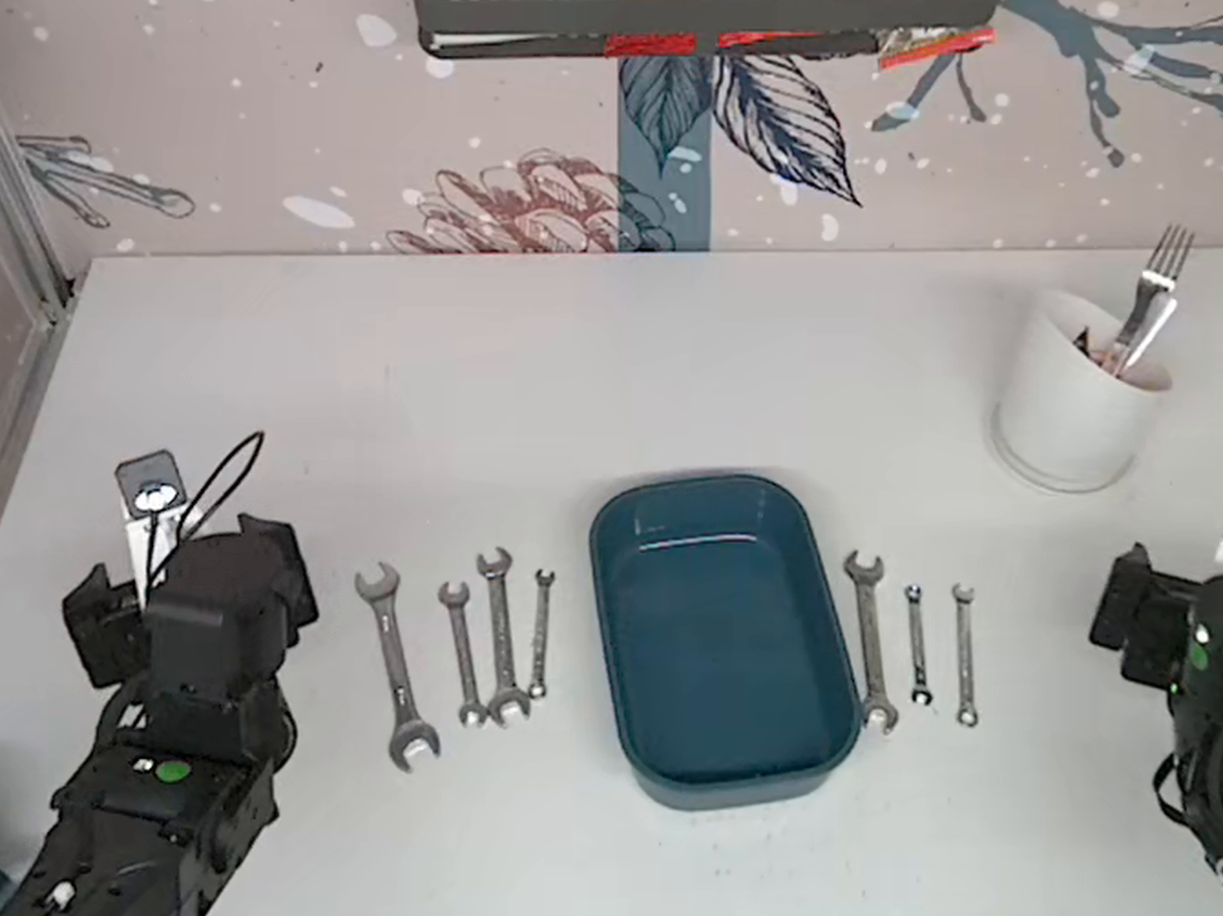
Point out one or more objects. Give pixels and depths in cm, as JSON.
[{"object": "large silver wrench", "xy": [413, 738], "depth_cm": 94.0}, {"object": "teal plastic storage box", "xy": [720, 608], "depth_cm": 100.3}, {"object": "thin silver wrench", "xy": [543, 685], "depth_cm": 97.2}, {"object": "medium silver wrench", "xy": [862, 572], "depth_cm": 103.3}, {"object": "white cutlery cup", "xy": [1059, 427], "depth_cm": 104.2}, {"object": "silver fork", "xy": [1160, 281], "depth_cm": 105.4}]
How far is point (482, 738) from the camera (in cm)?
94.4
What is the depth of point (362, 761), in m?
0.930
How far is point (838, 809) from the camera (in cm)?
91.2
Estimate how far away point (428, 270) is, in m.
1.262
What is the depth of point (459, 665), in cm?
98.1
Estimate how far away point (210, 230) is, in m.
1.247
